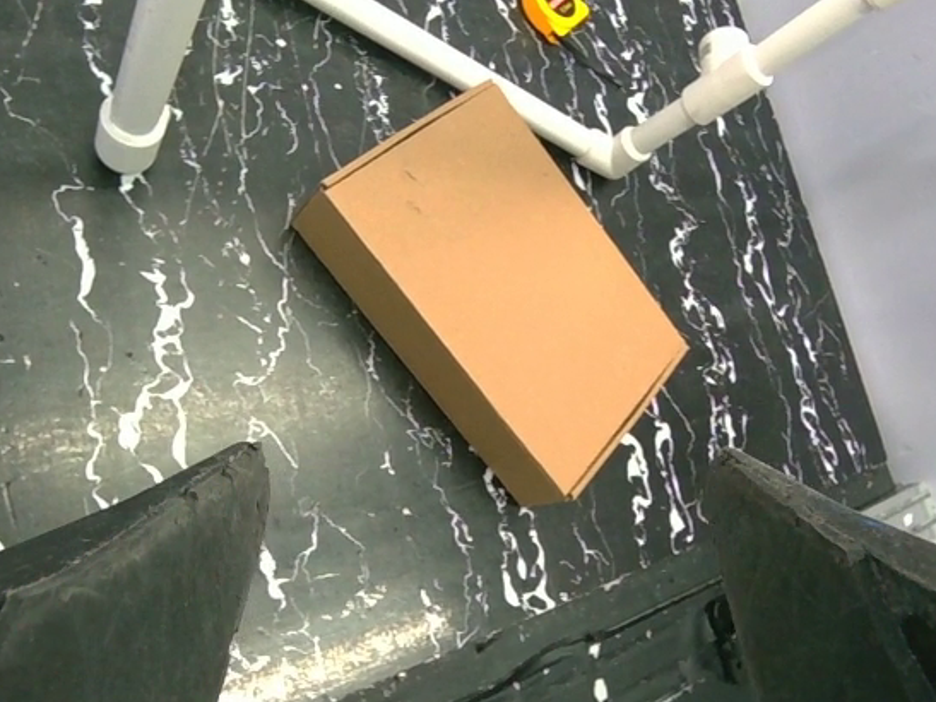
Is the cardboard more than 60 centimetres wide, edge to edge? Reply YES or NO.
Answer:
NO
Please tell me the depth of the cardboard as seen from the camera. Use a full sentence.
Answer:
Seen from the camera, the cardboard lies at a depth of 50.0 centimetres.
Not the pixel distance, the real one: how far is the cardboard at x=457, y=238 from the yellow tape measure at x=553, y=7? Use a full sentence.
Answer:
The 3D distance between the cardboard at x=457, y=238 and the yellow tape measure at x=553, y=7 comes to 31.1 centimetres.
